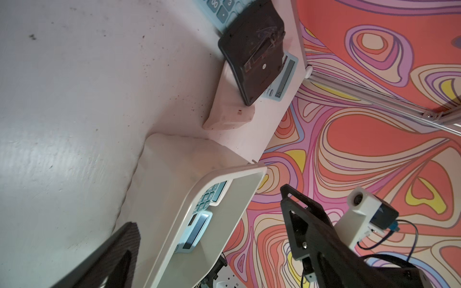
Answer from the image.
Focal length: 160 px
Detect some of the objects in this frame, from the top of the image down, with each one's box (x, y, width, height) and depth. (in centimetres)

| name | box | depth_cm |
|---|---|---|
| light blue calculator | [261, 52, 37, 50] | 46.4 |
| white plastic bin | [114, 134, 153, 154] | 19.8 |

